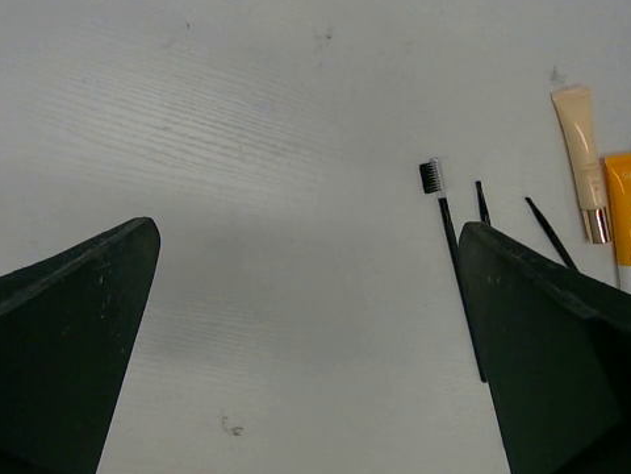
distance, fingertips to the brush at (448, 229) ... 25 cm
sideways offset of the orange tube at (629, 216) from fingertips ... 25 cm to the right
the beige tube at (580, 163) L/R ... right
fingertip plane to the orange tube at (629, 216) ... 15 cm
